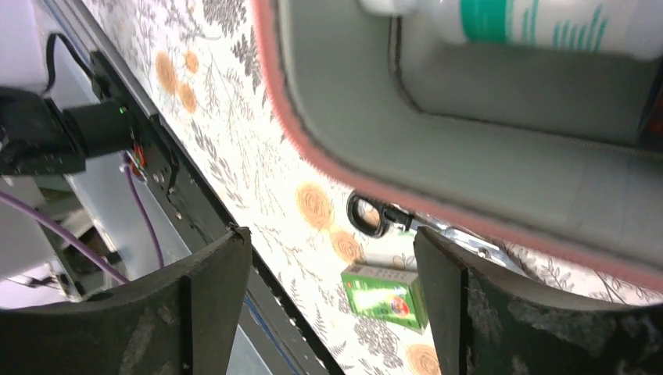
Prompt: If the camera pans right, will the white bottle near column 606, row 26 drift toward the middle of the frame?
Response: yes

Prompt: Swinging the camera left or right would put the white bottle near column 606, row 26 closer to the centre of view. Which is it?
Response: right

